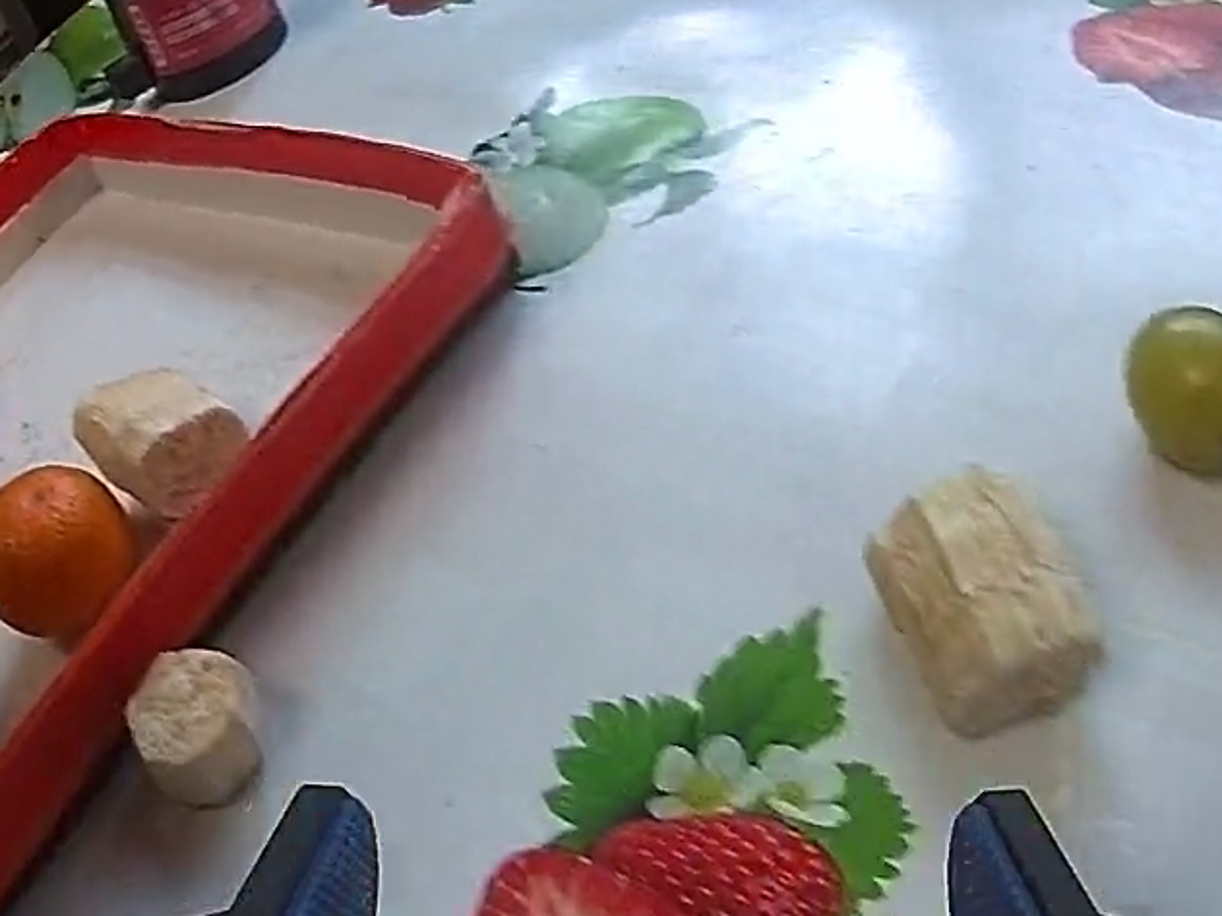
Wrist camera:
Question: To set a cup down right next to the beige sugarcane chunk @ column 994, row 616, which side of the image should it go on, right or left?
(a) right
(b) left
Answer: a

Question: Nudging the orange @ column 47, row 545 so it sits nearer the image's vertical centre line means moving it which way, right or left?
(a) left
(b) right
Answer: b

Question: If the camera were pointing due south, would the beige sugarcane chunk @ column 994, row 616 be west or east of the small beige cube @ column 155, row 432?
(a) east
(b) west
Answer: b

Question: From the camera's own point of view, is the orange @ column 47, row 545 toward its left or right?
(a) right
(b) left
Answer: b

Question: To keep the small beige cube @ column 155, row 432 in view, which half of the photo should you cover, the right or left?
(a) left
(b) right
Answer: b

